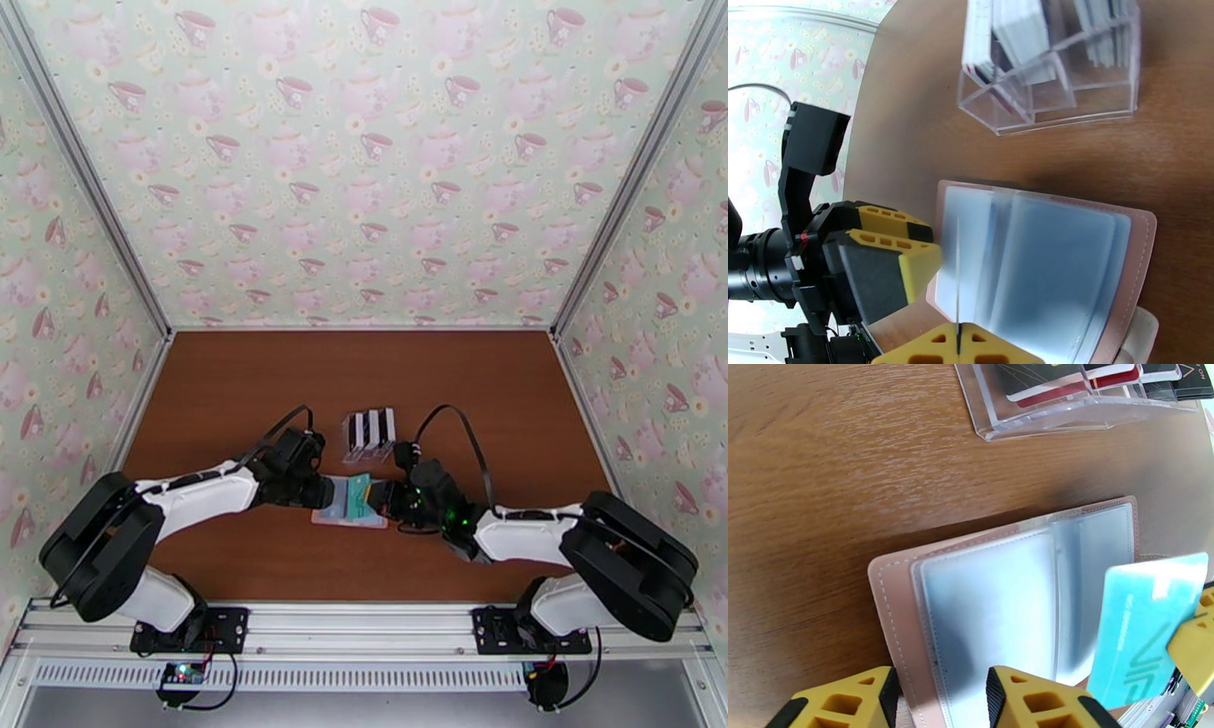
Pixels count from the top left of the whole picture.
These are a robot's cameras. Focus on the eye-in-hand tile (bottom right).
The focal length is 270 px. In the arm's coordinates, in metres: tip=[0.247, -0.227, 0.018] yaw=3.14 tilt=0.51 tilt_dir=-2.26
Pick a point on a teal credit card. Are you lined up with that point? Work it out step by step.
Teal credit card: pixel (1143, 626)
Going straight down, the gripper lands at: (946, 665)
Error right in the image ≈ 0.070 m
Error up in the image ≈ 0.014 m
Image right, in the arm's axes = (cos(yaw), sin(yaw)) = (cos(3.14), sin(3.14)) = (-1.000, 0.002)
Image up, in the arm's axes = (-sin(yaw), cos(yaw)) = (-0.002, -1.000)
Move = error right · image right + error up · image up = 0.070 · (-1.000, 0.002) + 0.014 · (-0.002, -1.000) = (-0.070, -0.014) m
Goal = tip + move = (0.247, -0.227) + (-0.070, -0.014) = (0.177, -0.241) m
Length of the move = √((-0.070)² + (-0.014)²) = 0.071 m
Lined up (within 0.02 m)? 0.071 ≥ 0.02, so no
